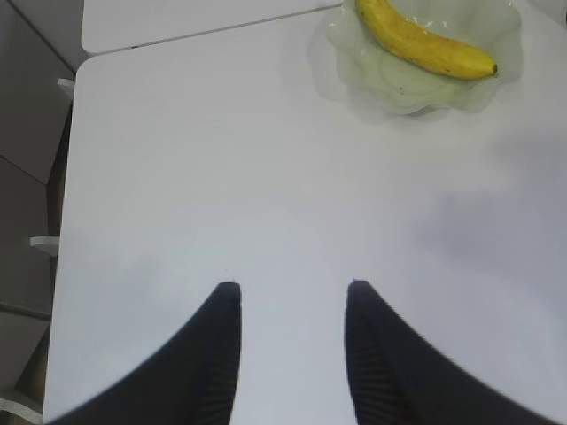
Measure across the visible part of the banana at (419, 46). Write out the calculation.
True span ≈ 4.1 cm
Endpoints: (412, 62), (428, 31)
Span in the image = sqrt((428 - 412)^2 + (62 - 31)^2) = 35 px
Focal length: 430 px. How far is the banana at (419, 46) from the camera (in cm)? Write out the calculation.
Depth = focal length * true span / span in the image = 430 * 4.1 / 35 = 50.4 cm
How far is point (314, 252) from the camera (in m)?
0.47
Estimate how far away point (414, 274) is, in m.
0.45
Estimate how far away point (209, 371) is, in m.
0.08
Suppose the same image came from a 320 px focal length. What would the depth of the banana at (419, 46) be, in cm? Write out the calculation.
Depth = focal length * true span / span in the image = 320 * 4.1 / 35 = 37.5 cm
